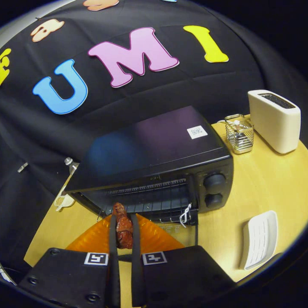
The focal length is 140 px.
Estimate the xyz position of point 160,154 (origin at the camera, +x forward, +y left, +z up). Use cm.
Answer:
(22.2, -1.0, 0.0)

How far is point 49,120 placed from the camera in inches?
24.96

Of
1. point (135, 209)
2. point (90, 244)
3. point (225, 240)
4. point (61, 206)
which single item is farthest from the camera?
point (61, 206)

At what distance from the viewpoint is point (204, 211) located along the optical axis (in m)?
0.291

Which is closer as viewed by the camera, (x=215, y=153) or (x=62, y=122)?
(x=215, y=153)

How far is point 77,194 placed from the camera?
0.864 ft

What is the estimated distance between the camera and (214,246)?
21.4cm

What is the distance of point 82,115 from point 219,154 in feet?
2.302

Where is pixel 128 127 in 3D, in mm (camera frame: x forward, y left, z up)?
(361, 65, 80)

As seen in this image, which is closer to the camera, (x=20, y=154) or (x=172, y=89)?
(x=172, y=89)

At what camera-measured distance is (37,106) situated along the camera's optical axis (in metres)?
0.561

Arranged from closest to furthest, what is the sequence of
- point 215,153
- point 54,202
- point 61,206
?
1. point 215,153
2. point 61,206
3. point 54,202

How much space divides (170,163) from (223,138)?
1.290 feet

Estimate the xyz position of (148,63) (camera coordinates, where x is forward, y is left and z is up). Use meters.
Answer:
(0.507, -0.006, 0.470)

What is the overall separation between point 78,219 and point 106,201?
193 millimetres

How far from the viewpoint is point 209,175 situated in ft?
0.642

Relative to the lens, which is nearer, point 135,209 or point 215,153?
point 215,153

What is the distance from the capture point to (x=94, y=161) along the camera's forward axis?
0.941ft

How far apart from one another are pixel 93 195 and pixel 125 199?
9.9 cm

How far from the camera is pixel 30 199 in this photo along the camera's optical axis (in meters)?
0.717

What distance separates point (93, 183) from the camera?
228mm

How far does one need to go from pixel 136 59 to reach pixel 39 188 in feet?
4.002

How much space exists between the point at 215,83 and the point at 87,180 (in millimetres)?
722
